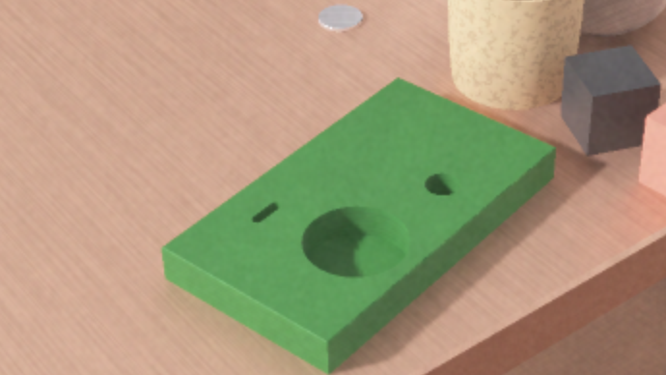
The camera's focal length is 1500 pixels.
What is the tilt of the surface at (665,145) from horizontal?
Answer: 90 degrees
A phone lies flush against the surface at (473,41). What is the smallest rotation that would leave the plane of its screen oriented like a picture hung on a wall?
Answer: 2 degrees
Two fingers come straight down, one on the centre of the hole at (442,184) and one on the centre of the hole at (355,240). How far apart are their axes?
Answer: 0.050 m
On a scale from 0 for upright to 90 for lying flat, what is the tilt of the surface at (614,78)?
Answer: 90 degrees
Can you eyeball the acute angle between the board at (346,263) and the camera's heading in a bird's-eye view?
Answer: 42 degrees
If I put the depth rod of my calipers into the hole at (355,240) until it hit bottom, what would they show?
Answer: 0.015 m
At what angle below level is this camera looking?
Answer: 39 degrees
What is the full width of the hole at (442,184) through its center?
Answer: 0.015 m
